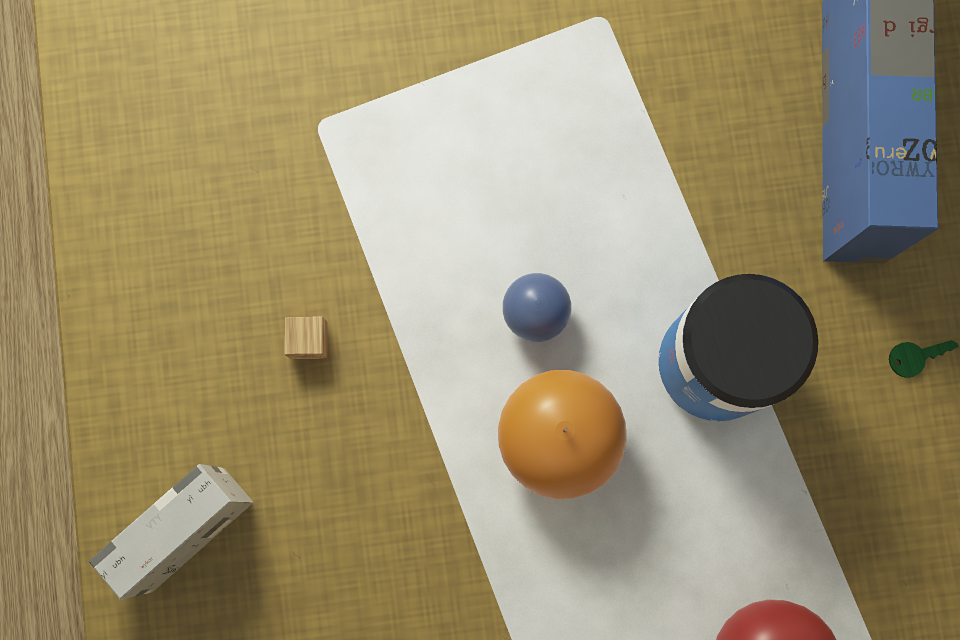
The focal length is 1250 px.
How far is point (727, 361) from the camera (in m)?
0.675
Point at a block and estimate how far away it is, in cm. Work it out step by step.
Pixel: (305, 337)
Edge pixels: (285, 338), (326, 338)
Size in the image = 326 - 285 = 41 px
Actual size: about 2.5 cm
Depth = focal length * actual size / size in the image = 1250 * 2.5 / 41 = 76.2 cm
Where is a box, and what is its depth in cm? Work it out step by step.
Pixel: (171, 531)
Edge pixels: (109, 586), (232, 478)
Size in the image = sqrt((232 - 109)^2 + (586 - 478)^2) = 164 px
Actual size: about 9.3 cm
Depth = focal length * actual size / size in the image = 1250 * 9.3 / 164 = 70.9 cm
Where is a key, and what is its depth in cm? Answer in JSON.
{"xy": [915, 356], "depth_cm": 78.3}
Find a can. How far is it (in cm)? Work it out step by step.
Pixel: (738, 348)
Edge pixels: (691, 303), (786, 398)
Size in the image = sqrt((786 - 691)^2 + (398 - 303)^2) = 134 px
Actual size: about 7.3 cm
Depth = focal length * actual size / size in the image = 1250 * 7.3 / 134 = 68.1 cm
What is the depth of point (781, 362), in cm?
67.5
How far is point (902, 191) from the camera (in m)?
0.701
